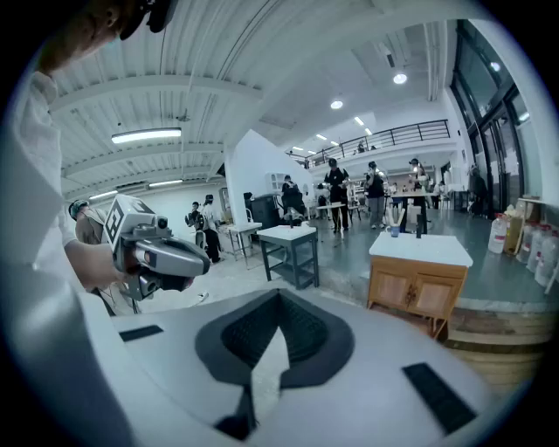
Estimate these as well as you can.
In this photo, does the small blue cup located at (393, 231) lie less than 2 meters from the point the shot was taken from? (Y/N) -> Y.
how far away is the spot at (211, 131) from the camera in this shot
I need it in meters. Round it. -> 2.3 meters.
How much is the distance from the small blue cup located at (393, 231) to the spot at (211, 131) in meters? Round it. -> 3.5 meters.
Do you think the spot at (369, 190) or the spot at (256, 157) is closer to the camera? -> The spot at (369, 190).
Which has the larger depth value, the spot at (349, 219) or the spot at (196, 138)? -> The spot at (349, 219).
Depth estimate for the spot at (267, 213), please. I need it in meters. Round it. -> 2.9 meters.
The spot at (285, 239) is how far from the camera in meters? Round it. -> 1.3 meters.
